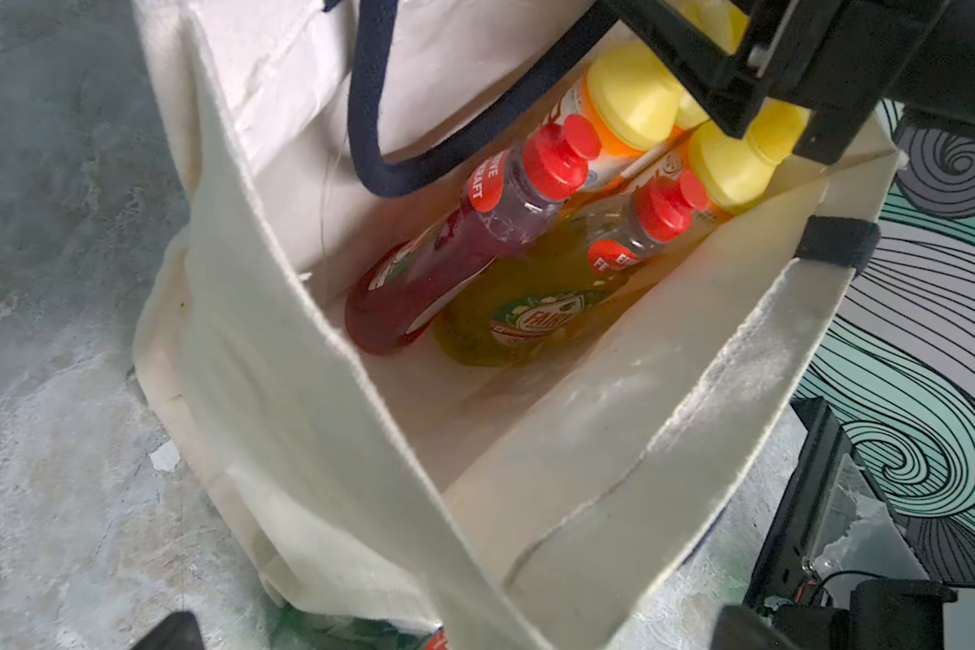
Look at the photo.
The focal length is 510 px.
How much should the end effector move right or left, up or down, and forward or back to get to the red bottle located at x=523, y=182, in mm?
Estimate: 31 mm to the right, 41 mm up and 175 mm forward.
